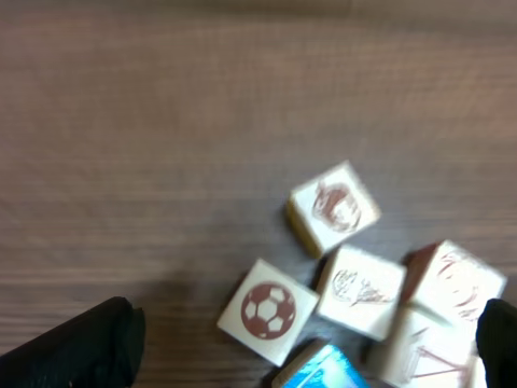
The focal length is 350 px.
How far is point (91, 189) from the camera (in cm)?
17.8
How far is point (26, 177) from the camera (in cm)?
17.8
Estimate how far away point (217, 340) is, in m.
0.160
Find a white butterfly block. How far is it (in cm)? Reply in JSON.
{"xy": [420, 359], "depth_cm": 13.5}
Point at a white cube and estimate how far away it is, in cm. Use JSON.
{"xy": [360, 283], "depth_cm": 14.3}
